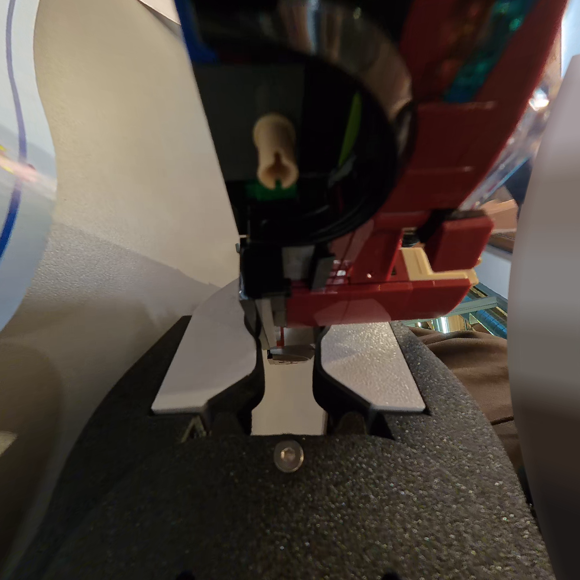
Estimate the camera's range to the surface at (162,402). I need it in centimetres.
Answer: Around 6.4 centimetres.
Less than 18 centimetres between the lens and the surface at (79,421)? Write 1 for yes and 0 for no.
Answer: 1
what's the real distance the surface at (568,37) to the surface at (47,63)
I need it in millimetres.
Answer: Around 2613 millimetres.
